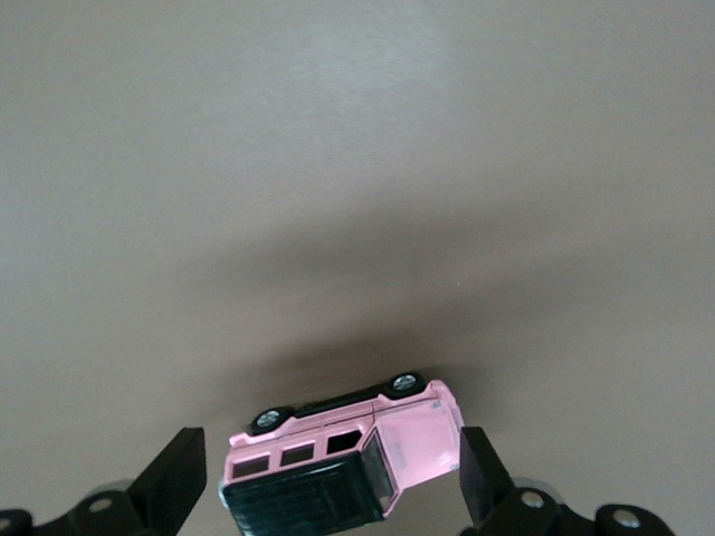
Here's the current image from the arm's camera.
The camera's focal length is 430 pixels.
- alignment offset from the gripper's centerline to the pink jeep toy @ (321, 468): 0.8 cm to the left; 3.3 cm down
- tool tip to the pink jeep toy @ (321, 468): 4.8 cm
